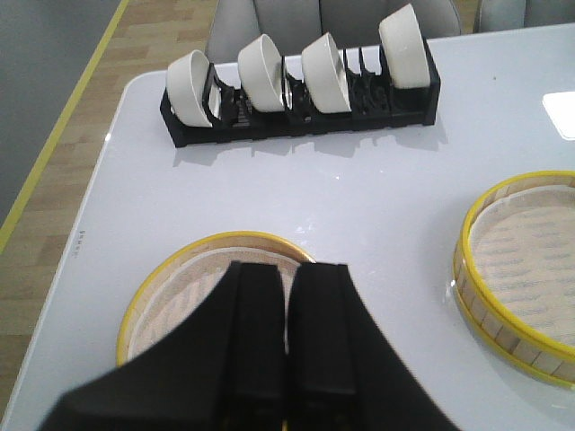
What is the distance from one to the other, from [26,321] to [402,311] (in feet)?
4.59

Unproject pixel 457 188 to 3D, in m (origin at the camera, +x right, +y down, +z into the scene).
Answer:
(0.222, -0.010, 0.579)

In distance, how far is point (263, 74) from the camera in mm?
621

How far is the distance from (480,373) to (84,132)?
6.753 feet

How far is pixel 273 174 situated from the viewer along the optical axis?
636 millimetres

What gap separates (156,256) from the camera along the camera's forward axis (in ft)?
1.86

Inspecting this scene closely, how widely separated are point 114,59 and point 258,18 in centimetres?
190.1

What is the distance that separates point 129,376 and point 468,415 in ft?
1.40

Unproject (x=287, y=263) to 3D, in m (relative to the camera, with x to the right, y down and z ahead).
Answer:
(0.000, 0.076, 0.493)

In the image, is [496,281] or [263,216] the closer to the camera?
[496,281]

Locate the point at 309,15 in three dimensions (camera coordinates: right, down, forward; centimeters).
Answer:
(4.3, -36.9, 90.8)

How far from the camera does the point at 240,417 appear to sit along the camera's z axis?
0.07 metres

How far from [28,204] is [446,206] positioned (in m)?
1.76

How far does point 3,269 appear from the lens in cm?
159.5

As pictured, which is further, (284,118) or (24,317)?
(24,317)

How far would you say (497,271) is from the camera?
0.46 meters

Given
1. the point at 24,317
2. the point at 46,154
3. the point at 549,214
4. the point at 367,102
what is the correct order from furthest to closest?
the point at 46,154
the point at 24,317
the point at 367,102
the point at 549,214

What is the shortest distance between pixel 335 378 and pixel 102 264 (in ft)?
1.82

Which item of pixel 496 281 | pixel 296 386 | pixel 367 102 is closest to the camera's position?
pixel 296 386

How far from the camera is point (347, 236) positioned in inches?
21.70

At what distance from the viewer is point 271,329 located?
8.7 centimetres

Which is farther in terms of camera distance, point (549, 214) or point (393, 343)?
point (549, 214)

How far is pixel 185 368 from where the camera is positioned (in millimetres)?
71
